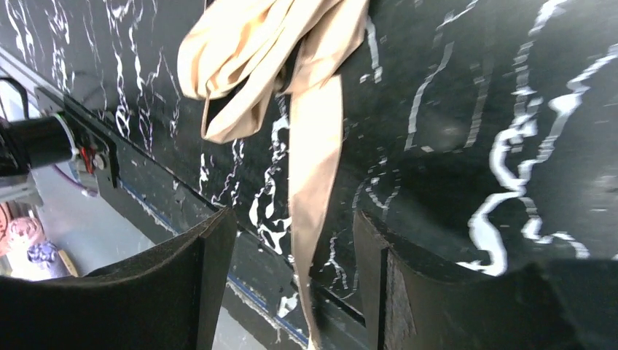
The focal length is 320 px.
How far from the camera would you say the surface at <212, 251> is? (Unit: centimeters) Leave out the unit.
10.7
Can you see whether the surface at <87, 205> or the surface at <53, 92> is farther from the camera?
surface at <87, 205>
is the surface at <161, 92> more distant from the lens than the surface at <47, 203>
No
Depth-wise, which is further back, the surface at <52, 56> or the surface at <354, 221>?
surface at <52, 56>
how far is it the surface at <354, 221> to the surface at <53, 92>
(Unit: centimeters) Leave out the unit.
49.2
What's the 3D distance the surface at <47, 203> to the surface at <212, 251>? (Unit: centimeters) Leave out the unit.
75.1
